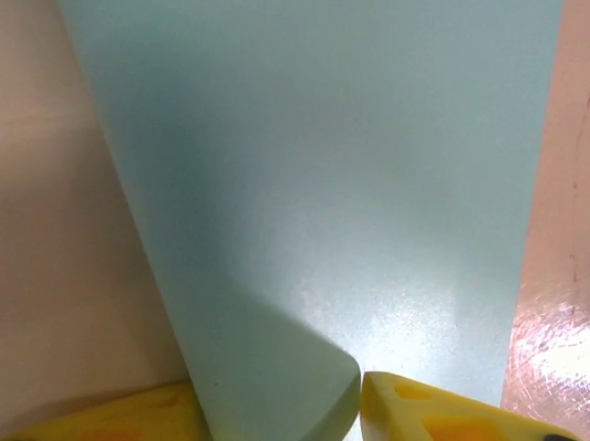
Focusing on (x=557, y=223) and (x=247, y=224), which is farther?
(x=557, y=223)

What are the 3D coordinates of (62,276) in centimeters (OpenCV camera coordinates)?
(-3.7, 0.9, 6.8)

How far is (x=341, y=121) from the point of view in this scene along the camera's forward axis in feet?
0.24

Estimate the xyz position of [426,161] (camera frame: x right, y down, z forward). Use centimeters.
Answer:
(2.5, -1.1, 8.6)

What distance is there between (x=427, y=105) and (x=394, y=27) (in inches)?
0.63

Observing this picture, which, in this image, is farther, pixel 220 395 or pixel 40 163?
pixel 220 395

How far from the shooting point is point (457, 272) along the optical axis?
10.4cm

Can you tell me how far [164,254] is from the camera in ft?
0.22

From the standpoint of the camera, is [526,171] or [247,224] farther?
[526,171]

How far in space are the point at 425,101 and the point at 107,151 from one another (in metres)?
0.06

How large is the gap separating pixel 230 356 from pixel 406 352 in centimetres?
4.7

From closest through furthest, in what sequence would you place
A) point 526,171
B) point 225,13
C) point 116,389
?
1. point 225,13
2. point 116,389
3. point 526,171

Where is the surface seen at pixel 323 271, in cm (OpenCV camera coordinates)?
(0.5, 1.0, 8.3)

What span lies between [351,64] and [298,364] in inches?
2.24

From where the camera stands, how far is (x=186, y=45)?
5.8 cm

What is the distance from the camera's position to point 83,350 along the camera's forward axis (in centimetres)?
7.4

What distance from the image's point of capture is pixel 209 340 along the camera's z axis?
7.6cm

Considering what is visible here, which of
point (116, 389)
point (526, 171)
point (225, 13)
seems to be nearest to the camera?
point (225, 13)

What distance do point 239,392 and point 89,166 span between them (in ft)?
0.16

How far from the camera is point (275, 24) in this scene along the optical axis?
0.206 ft

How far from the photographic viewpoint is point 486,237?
105mm

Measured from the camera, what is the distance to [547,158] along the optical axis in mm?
108
